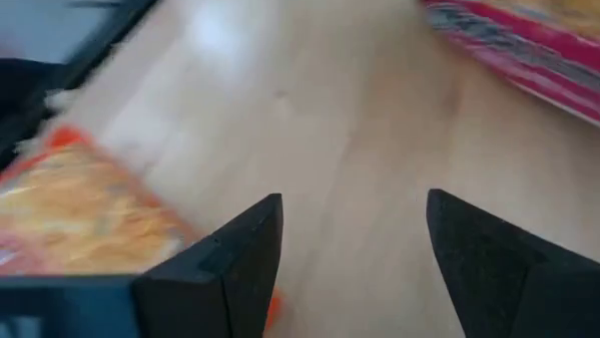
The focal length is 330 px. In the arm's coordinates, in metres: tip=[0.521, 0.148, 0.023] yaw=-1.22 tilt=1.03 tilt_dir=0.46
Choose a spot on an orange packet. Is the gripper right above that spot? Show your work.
Orange packet: pixel (81, 208)
Going straight down, the gripper lands at: (357, 237)
Error right in the image ≈ -0.095 m
Error up in the image ≈ 0.004 m
Image right, in the arm's axes = (cos(yaw), sin(yaw)) = (cos(-1.22), sin(-1.22)) = (0.344, -0.939)
Image up, in the arm's axes = (-sin(yaw), cos(yaw)) = (0.939, 0.344)
Move = error right * image right + error up * image up = -0.095 * (0.344, -0.939) + 0.004 * (0.939, 0.344) = (-0.029, 0.091) m
Target = tip + move = (0.521, 0.148) + (-0.029, 0.091) = (0.492, 0.239) m
Distance to move = sqrt((-0.029)^2 + 0.091^2) = 0.096 m
Lined up (within 0.02 m)? 0.096 >= 0.02, so no
